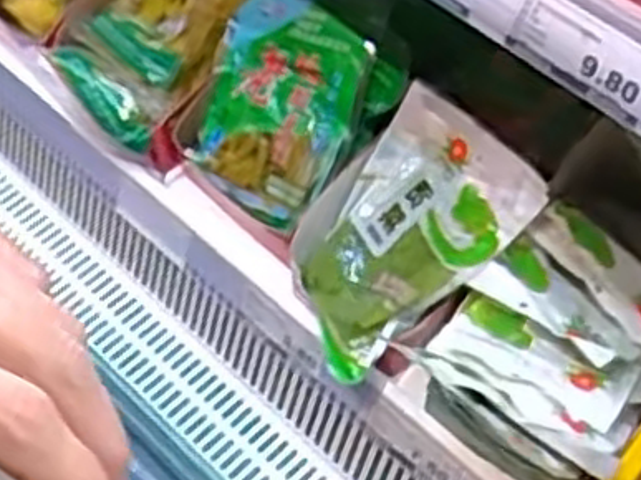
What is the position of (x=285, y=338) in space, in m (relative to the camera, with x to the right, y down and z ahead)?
(-0.027, 0.077, 0.851)

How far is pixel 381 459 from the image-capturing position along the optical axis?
2.712 feet

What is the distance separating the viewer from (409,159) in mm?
798

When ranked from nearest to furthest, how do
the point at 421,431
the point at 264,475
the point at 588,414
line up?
the point at 588,414 → the point at 421,431 → the point at 264,475

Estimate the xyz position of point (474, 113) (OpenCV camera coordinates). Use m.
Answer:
(0.111, -0.092, 0.774)

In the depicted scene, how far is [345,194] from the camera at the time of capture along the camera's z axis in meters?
0.837

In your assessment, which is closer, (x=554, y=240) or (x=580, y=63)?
(x=580, y=63)

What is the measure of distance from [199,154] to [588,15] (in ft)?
1.343

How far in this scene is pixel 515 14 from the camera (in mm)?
568

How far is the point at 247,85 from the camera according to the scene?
34.27 inches

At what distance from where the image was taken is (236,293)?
2.895 ft

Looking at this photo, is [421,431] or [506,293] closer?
[506,293]

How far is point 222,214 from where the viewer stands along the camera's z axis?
2.972 ft

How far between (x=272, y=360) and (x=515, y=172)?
0.266 m

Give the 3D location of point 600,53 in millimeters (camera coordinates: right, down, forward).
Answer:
(146, -97, 556)

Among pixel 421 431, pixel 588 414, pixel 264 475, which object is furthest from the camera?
pixel 264 475

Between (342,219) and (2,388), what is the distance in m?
0.549

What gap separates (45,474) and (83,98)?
643 millimetres

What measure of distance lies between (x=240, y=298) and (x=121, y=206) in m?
0.139

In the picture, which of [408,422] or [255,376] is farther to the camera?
[255,376]

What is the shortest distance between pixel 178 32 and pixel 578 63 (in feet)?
1.381

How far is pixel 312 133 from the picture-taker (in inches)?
32.74

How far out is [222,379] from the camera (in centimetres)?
91.8
